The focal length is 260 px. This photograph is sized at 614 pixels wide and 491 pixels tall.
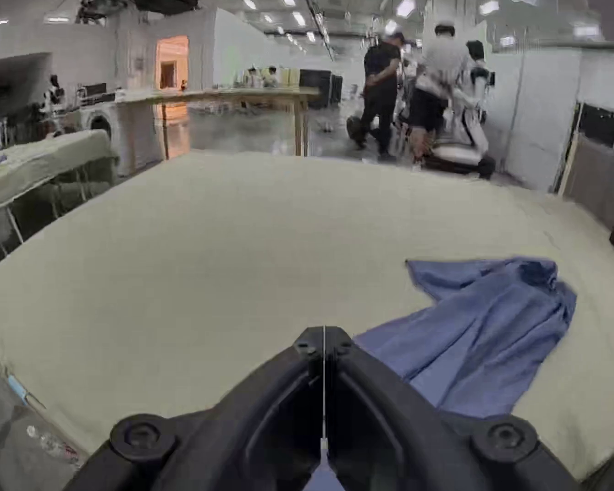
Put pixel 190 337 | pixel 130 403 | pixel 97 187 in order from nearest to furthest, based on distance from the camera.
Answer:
pixel 130 403 → pixel 190 337 → pixel 97 187

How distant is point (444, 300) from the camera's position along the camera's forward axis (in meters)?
0.35

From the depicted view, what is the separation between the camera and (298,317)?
367 millimetres

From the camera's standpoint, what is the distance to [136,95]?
176.5 cm

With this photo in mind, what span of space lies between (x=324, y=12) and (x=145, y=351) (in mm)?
8755

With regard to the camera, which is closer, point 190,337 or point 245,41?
point 190,337

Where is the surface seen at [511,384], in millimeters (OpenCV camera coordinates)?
(257, 191, 239)

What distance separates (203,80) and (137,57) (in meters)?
2.23

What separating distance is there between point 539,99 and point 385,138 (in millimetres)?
2003

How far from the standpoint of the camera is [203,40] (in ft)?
16.17

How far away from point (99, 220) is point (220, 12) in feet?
23.95

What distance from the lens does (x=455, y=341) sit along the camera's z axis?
11.62 inches

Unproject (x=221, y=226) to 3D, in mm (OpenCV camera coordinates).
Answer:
(-195, -41, 576)

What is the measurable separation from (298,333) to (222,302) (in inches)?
5.05

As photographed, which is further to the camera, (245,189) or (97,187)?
(97,187)

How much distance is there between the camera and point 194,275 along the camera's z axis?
0.43m

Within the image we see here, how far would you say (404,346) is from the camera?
11.70 inches

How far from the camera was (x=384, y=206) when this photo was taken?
27.59 inches

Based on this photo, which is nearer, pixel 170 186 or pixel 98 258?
pixel 98 258

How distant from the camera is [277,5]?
5430 millimetres

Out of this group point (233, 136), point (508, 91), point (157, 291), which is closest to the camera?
point (157, 291)

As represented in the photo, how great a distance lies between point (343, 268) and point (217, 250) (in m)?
0.25

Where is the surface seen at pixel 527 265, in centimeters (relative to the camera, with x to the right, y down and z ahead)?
(38.0, 4.8, 34.6)
